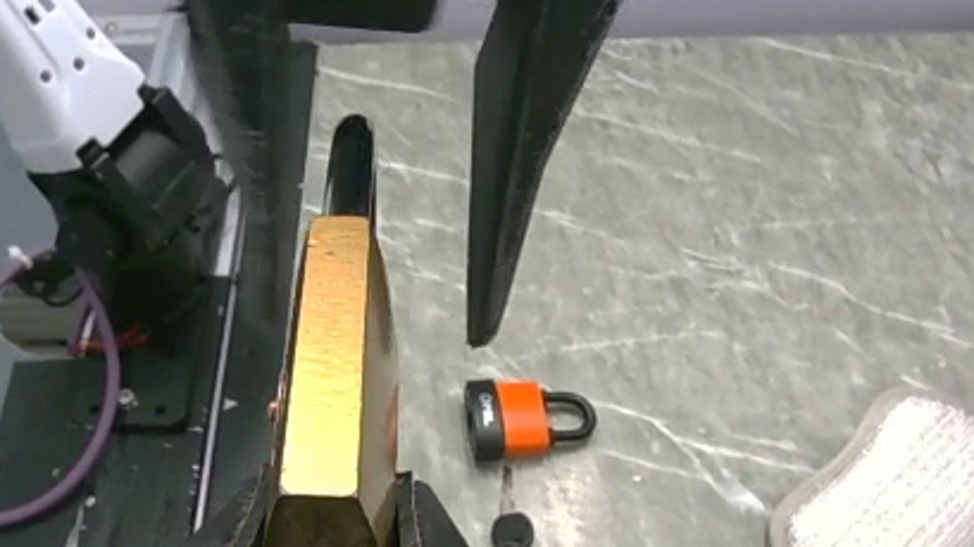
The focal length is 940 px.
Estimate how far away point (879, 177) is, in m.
0.63
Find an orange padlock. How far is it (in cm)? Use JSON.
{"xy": [508, 415], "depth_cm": 51.9}
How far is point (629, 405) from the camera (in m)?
0.54
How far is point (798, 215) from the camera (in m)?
0.61
